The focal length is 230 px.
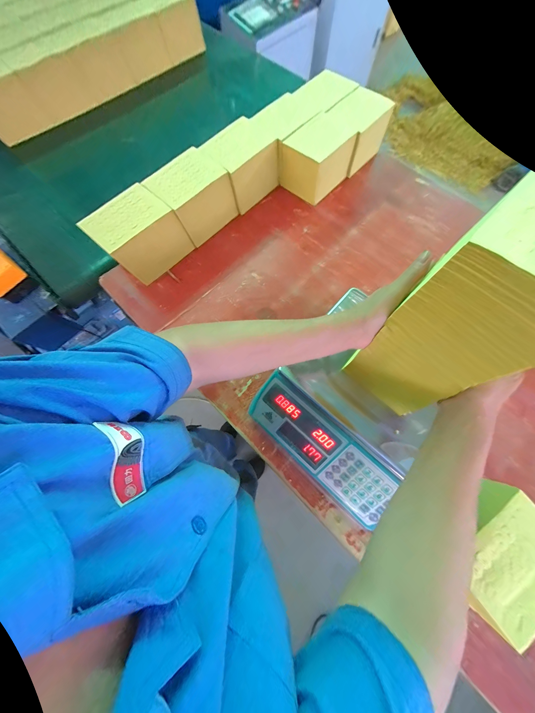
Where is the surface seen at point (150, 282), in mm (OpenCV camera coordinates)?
(-290, -183, 558)

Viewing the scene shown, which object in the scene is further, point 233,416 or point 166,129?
point 166,129

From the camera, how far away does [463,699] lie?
91.9 cm

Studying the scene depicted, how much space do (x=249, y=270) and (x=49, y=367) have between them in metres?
0.48

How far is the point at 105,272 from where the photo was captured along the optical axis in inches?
22.30

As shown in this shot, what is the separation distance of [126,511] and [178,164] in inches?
26.15

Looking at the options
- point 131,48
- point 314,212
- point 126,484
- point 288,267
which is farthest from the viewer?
point 131,48

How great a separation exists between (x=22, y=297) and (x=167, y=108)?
0.85 m

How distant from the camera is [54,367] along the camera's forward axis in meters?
0.17

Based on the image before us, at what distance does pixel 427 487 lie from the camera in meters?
0.25

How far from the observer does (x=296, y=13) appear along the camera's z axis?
4.196 feet

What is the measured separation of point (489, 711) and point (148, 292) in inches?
80.01

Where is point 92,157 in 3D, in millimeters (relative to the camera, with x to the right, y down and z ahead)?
(-550, -626, 711)

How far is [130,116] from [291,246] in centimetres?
73.5

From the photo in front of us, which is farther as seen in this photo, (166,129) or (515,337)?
(166,129)

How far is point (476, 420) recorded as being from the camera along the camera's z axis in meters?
0.26

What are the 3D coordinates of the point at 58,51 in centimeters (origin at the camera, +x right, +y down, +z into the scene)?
(-62.0, -90.4, 67.0)

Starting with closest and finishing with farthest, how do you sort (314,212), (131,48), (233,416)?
(233,416) < (314,212) < (131,48)

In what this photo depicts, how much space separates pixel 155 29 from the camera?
0.77m

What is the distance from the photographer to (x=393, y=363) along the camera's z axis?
30.8 cm

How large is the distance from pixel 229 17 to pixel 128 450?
2158mm

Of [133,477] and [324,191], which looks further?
[324,191]

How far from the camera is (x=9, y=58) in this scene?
0.65 meters
